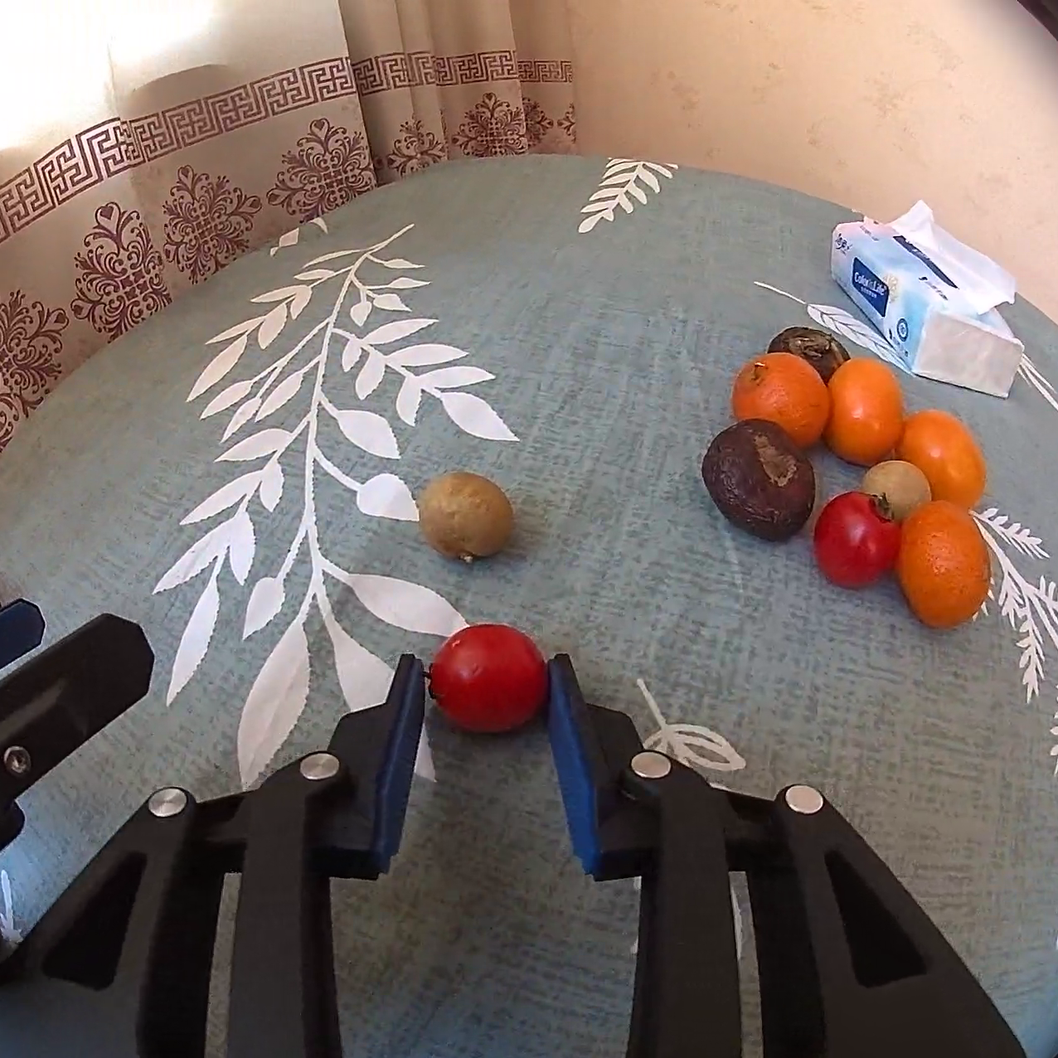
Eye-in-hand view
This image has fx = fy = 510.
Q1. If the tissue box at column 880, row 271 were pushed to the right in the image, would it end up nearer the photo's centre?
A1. no

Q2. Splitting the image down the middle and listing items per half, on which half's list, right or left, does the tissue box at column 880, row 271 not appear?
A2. left

